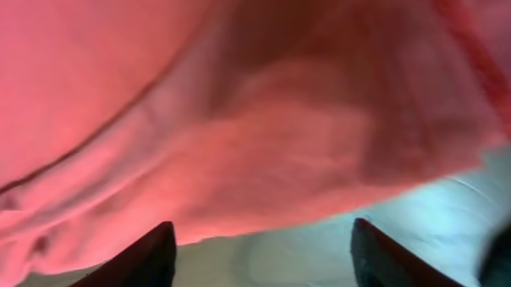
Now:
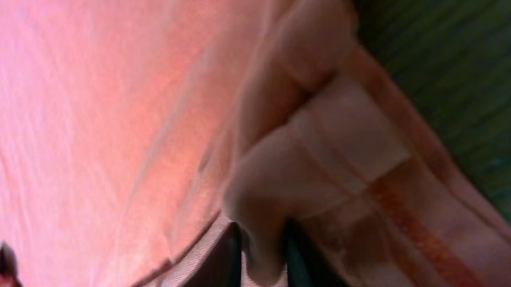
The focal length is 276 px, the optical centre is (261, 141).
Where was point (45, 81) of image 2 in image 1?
out of view
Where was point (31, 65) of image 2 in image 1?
out of view
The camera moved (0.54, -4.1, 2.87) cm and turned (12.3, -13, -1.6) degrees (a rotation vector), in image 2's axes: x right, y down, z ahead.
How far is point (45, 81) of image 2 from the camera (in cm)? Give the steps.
In image 1: out of view, so can't triangulate
Estimated depth ≈ 17.3 cm
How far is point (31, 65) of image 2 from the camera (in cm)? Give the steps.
In image 1: out of view, so can't triangulate
Estimated depth ≈ 17.8 cm
